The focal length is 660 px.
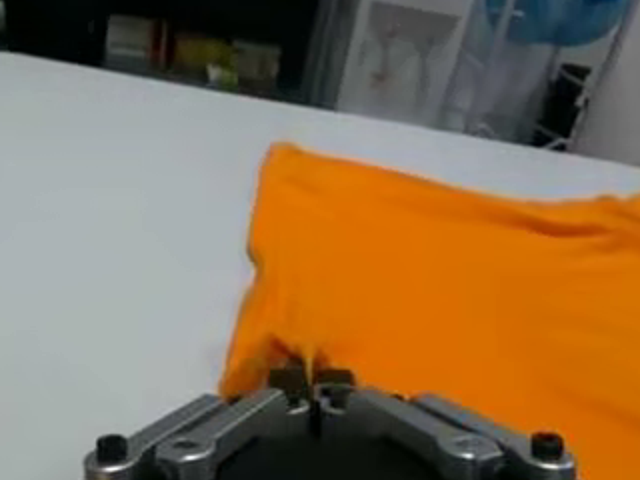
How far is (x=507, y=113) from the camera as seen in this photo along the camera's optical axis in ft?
7.376

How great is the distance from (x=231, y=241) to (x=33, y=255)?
4.99 inches

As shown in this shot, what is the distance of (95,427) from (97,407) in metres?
0.012

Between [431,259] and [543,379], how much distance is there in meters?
0.125

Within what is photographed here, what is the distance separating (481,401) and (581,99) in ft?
6.170

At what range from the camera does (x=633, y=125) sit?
2.342 metres

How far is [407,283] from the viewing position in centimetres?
44.1

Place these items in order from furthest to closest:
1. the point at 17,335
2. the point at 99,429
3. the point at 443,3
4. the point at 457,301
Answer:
the point at 443,3 → the point at 457,301 → the point at 17,335 → the point at 99,429

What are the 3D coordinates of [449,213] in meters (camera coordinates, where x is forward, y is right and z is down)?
(0.547, 0.105, -0.022)

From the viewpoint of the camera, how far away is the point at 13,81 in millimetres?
602

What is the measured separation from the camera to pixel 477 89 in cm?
219.4

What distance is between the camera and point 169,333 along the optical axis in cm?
34.2

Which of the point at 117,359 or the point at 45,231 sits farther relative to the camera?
the point at 45,231

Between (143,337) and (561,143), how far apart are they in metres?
1.899

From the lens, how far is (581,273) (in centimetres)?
50.8

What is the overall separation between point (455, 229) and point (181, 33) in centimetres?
160.6

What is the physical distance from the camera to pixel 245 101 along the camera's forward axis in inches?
27.59

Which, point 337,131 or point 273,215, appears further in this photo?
point 337,131

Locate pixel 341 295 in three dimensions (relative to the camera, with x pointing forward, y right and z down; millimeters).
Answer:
(406, 12, 33)

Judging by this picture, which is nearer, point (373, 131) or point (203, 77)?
point (373, 131)

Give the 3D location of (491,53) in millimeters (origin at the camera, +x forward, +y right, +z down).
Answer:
(1791, 459, -505)

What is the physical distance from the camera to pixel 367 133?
695mm

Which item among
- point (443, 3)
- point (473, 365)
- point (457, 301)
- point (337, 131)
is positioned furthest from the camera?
point (443, 3)
